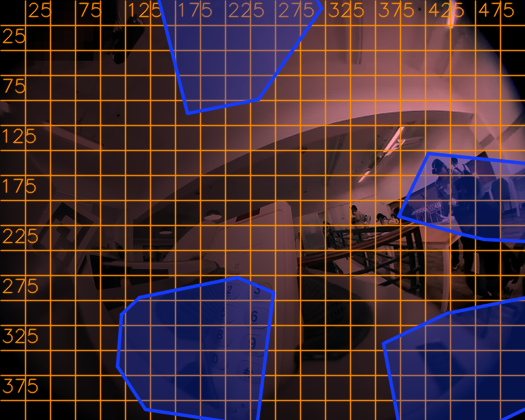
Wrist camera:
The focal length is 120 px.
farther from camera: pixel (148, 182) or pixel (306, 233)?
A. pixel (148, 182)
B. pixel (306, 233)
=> B
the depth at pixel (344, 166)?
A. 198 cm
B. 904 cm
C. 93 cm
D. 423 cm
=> D
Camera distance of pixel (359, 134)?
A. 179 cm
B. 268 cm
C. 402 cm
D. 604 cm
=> B
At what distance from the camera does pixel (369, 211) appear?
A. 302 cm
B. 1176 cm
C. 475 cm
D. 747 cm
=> C
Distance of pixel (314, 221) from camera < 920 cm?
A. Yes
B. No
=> A
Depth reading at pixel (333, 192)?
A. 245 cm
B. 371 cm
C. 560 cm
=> C
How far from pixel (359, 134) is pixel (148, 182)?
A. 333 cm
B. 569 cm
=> B
